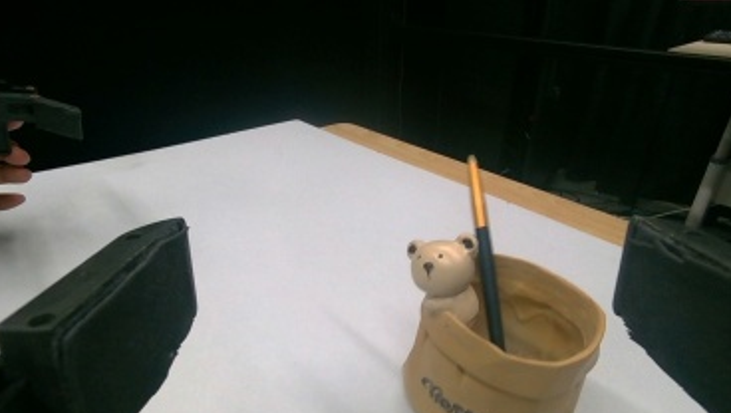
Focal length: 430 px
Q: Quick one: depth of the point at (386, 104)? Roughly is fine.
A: About 1.55 meters.
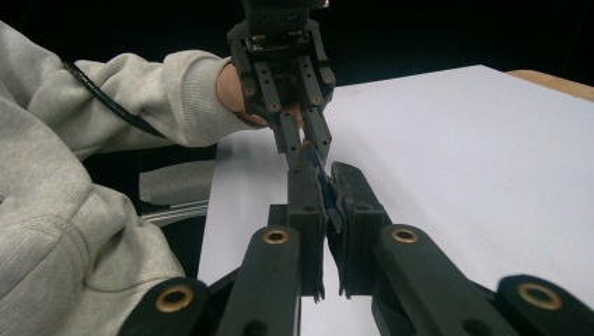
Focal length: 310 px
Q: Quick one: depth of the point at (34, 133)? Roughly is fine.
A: About 0.26 meters.
